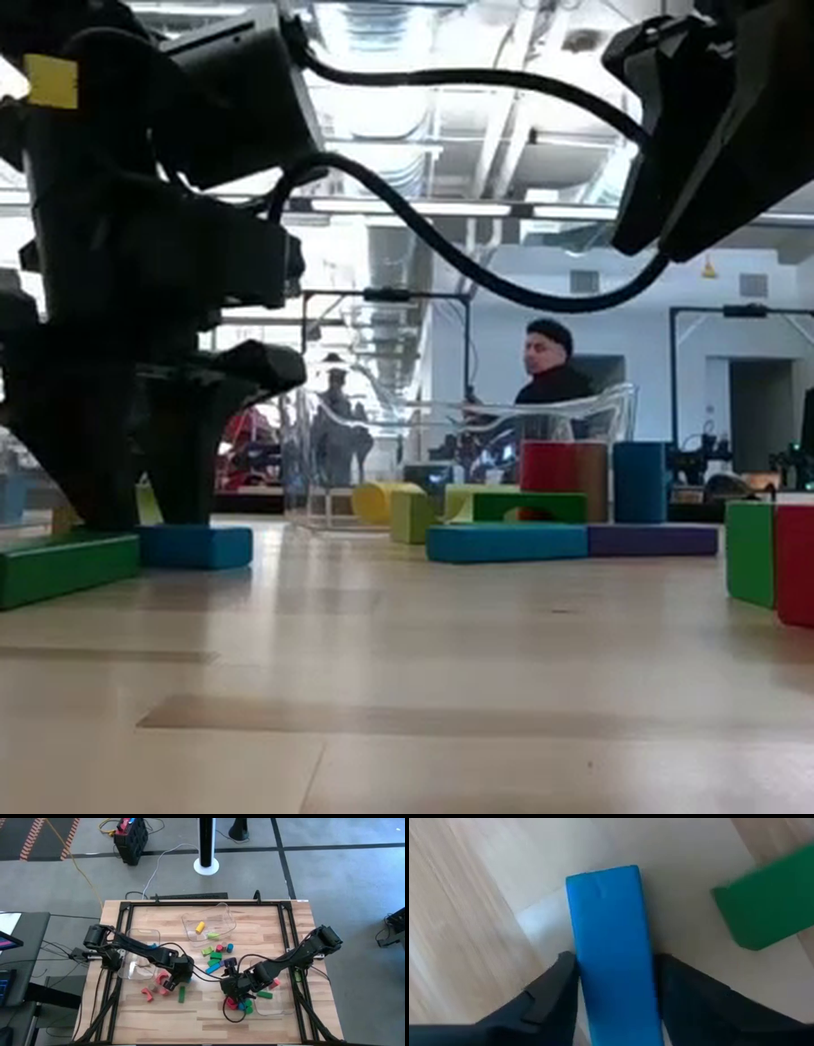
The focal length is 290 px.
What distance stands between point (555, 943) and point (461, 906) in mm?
36

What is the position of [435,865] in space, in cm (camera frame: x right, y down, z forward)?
(-6.3, -2.4, 9.7)

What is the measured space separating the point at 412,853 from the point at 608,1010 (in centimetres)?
8.8

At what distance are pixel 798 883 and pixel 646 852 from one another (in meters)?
0.046

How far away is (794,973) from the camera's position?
4.16 inches

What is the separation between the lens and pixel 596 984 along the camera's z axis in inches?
3.68

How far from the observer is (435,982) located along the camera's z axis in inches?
4.02

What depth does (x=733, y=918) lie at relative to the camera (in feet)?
0.323

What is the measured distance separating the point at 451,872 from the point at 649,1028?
0.283 ft

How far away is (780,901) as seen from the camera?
9.0 centimetres

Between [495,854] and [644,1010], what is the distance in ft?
0.239

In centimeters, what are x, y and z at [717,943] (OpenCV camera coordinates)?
(3.6, 0.4, 10.4)

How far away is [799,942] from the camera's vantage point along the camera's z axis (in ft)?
0.343

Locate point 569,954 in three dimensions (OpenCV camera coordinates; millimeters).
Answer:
(-15, 8, 102)

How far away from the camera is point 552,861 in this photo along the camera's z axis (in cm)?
9.9

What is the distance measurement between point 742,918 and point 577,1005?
0.207ft

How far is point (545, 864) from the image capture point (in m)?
0.099

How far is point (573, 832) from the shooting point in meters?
0.098

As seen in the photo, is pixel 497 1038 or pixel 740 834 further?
pixel 740 834

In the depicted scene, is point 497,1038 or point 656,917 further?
point 656,917
